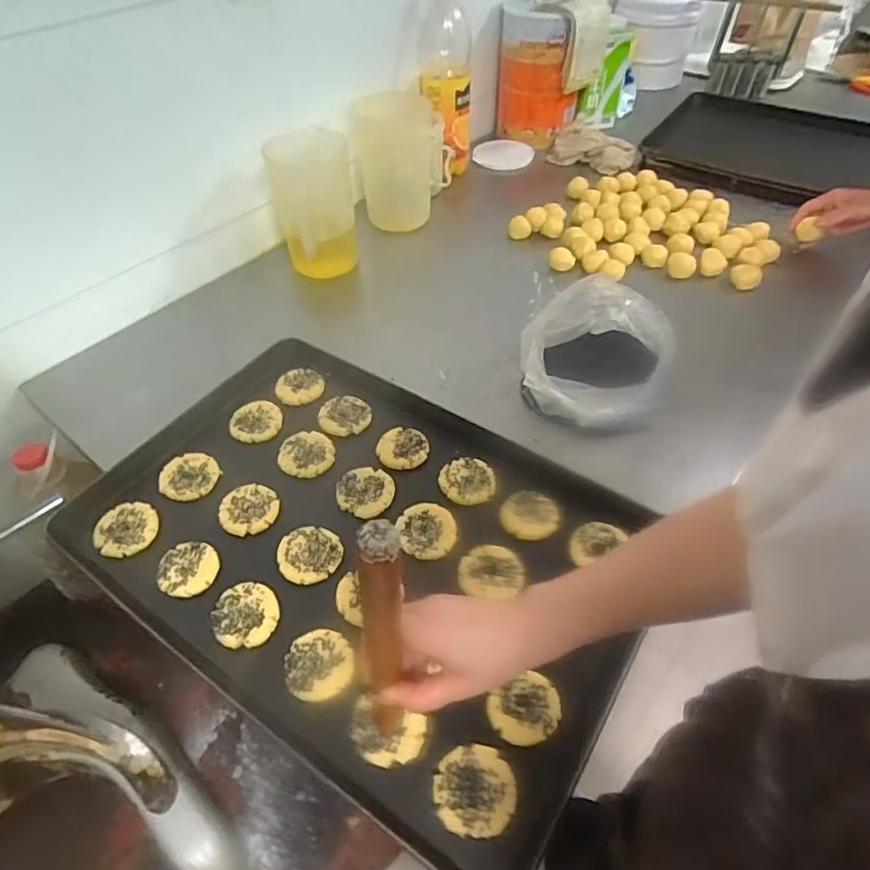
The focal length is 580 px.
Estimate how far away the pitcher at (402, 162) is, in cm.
102.3
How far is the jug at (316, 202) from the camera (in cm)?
92.3
